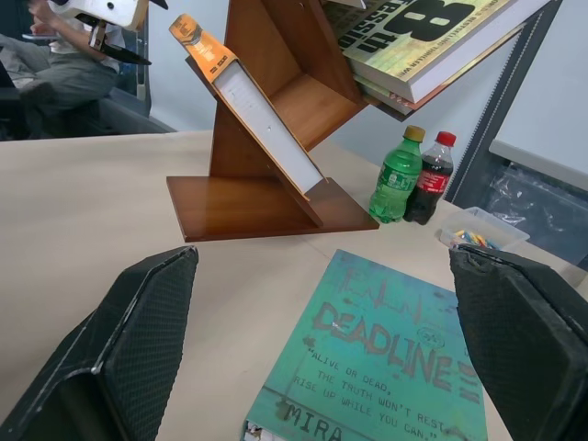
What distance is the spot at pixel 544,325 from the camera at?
6 centimeters

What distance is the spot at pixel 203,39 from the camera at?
32 centimeters

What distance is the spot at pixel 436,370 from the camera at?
32 centimeters

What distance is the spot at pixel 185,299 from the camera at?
9 centimeters

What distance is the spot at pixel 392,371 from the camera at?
31 centimeters

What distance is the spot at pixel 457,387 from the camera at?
31 centimeters

